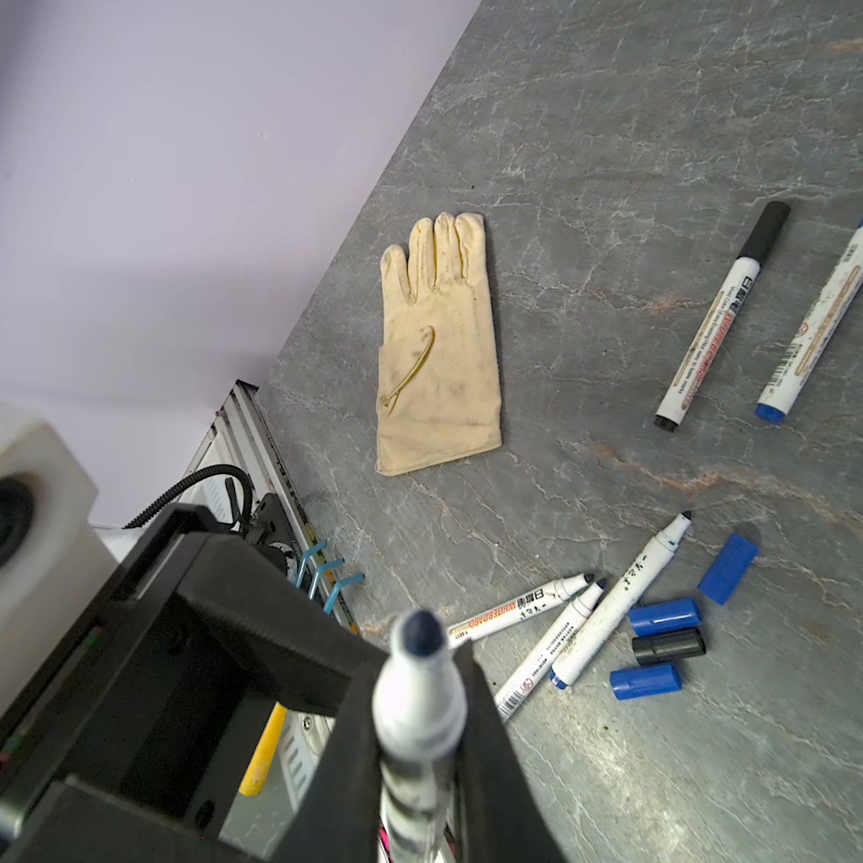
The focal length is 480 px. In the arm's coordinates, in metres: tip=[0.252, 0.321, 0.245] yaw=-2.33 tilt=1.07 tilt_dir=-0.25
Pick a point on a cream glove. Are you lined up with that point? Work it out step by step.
Cream glove: pixel (436, 351)
Where the gripper would land if it went straight down: (700, 657)
Offset right in the picture ≈ -0.165 m
Offset up in the picture ≈ 0.236 m
Picture right, in the arm's axes = (cos(yaw), sin(yaw)) = (cos(-2.33), sin(-2.33)) = (-0.688, -0.725)
Picture up, in the arm's axes = (-sin(yaw), cos(yaw)) = (0.725, -0.688)
Move = offset right × picture right + offset up × picture up = -0.165 × (-0.688, -0.725) + 0.236 × (0.725, -0.688) = (0.285, -0.043) m
Target = tip + move = (0.252, 0.321) + (0.285, -0.043) = (0.537, 0.278) m
Length of the move = √(0.285² + (-0.043)²) = 0.288 m
Lined up (within 0.02 m)? 0.288 ≥ 0.02, so no
